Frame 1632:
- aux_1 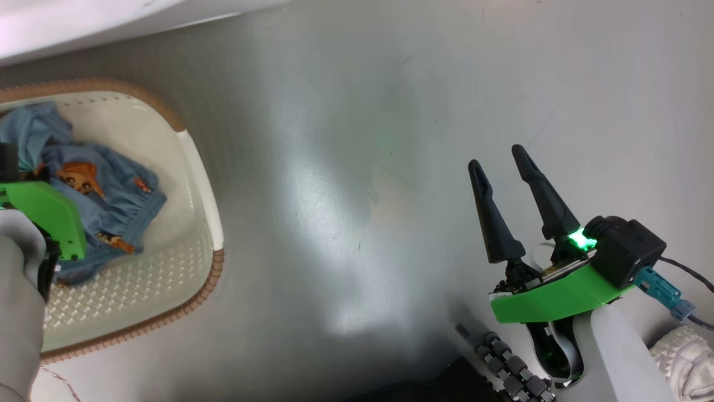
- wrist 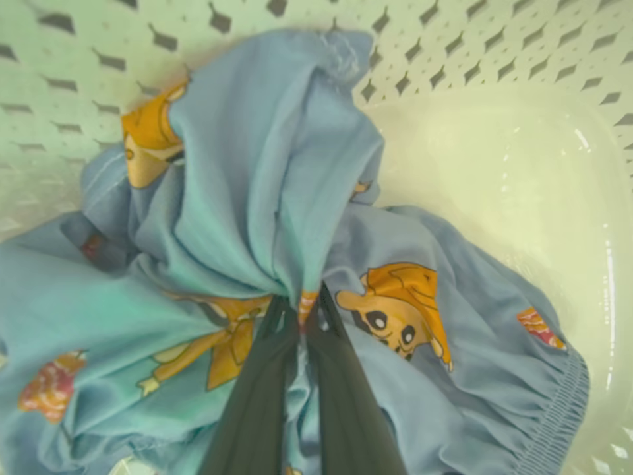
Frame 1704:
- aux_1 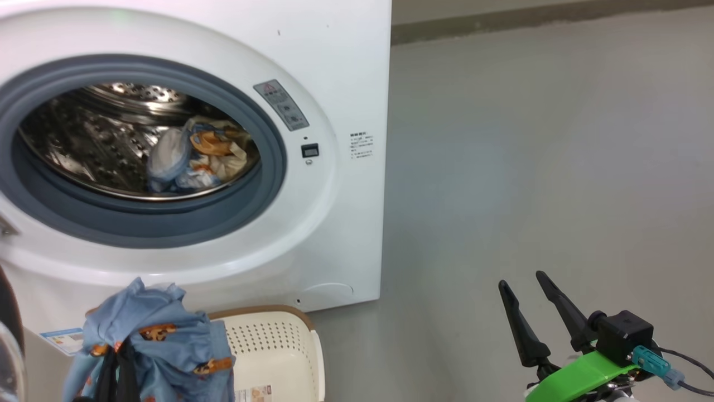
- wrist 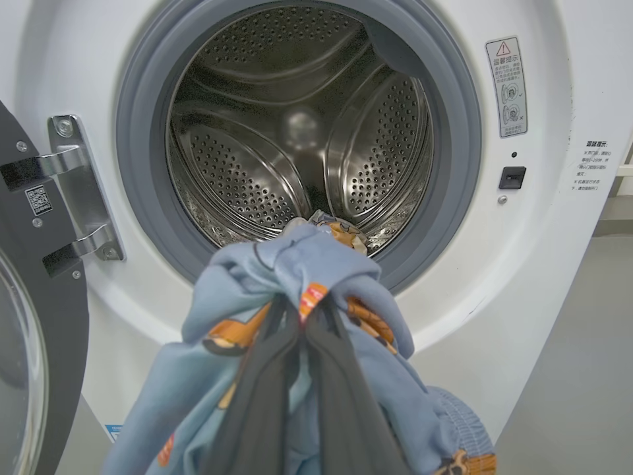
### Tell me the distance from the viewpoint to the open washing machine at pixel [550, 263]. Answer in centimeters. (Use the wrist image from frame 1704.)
33.9 centimetres

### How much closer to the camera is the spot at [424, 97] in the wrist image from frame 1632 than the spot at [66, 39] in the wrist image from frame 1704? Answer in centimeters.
11.3 centimetres

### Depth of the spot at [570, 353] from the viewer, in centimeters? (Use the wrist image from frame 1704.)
69.2 centimetres

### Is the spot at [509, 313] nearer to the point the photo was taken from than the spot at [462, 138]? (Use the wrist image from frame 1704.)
no

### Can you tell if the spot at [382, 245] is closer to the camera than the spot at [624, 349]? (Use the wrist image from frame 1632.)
yes

